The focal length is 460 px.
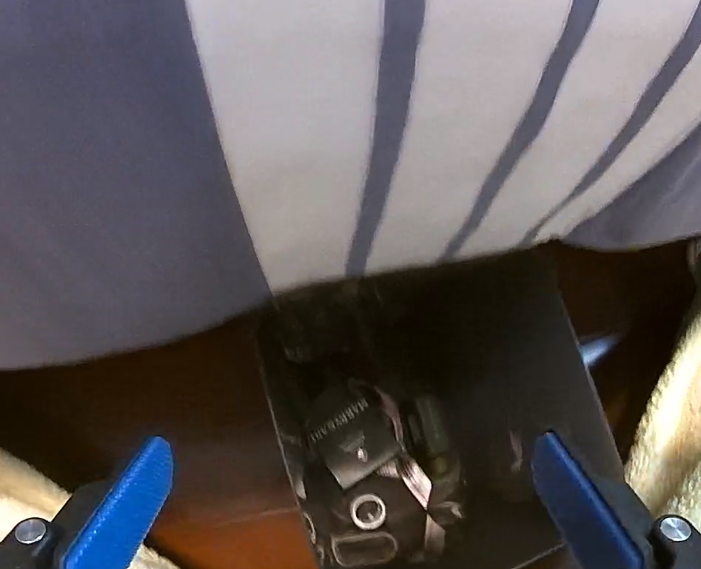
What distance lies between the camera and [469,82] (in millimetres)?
120

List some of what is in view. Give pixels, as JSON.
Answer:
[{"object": "dark glossy plate", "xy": [503, 365]}]

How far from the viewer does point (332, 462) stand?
0.413 m

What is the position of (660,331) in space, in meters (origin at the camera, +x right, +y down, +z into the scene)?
(0.366, 0.050, 0.447)

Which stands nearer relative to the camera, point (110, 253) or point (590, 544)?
point (590, 544)

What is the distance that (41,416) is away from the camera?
1.121ft

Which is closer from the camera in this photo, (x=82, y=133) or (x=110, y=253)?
(x=82, y=133)

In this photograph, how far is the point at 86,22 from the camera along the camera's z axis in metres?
0.073

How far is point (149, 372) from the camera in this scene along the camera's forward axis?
37.3cm

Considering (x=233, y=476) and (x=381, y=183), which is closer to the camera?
(x=381, y=183)

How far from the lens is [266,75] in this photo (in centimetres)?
10.1

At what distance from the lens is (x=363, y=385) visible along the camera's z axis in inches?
17.39

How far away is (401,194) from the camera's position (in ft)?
0.565

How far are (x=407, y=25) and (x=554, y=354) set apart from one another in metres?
0.235

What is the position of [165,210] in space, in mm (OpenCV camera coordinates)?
(-59, -24, 137)

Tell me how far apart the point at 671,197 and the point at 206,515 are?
43.4 cm

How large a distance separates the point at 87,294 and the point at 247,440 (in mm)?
245

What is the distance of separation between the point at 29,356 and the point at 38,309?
0.248 feet
